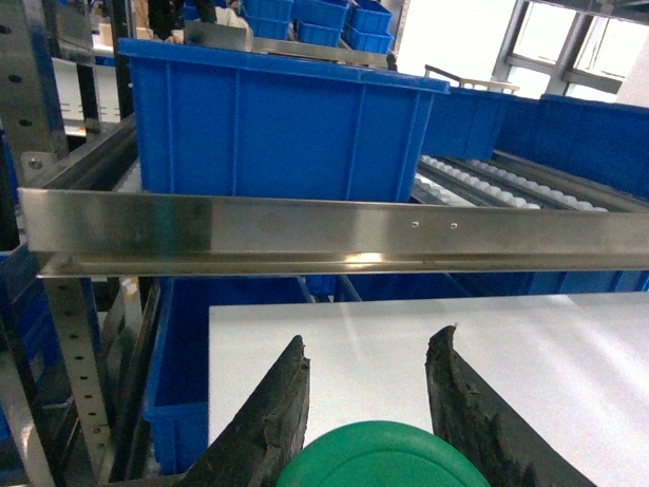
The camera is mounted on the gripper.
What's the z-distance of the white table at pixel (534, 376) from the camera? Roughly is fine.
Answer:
Somewhere near 56cm.
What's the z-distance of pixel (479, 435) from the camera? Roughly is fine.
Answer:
Somewhere near 7cm.
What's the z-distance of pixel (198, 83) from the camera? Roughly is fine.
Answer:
Somewhere near 42cm.
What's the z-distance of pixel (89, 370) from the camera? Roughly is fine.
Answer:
Somewhere near 68cm.
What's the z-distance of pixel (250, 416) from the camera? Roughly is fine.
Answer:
Somewhere near 7cm.
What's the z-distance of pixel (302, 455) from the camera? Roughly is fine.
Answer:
Somewhere near 8cm.
